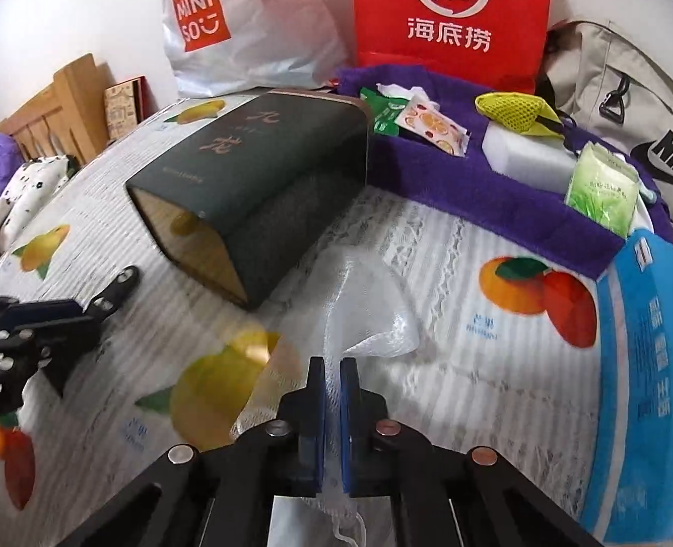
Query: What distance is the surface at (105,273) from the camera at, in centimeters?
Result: Roughly 16.6 cm.
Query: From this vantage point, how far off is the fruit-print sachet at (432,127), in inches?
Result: The camera is 8.7 in from the fruit-print sachet at (432,127).
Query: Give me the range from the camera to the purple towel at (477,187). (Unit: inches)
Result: About 6.5 in from the camera.
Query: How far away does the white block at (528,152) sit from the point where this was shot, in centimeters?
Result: 18.6 cm or so.
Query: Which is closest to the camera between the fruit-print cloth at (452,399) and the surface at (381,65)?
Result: The fruit-print cloth at (452,399) sits closer.
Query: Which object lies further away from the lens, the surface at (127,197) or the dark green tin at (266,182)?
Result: The surface at (127,197), I'd say.
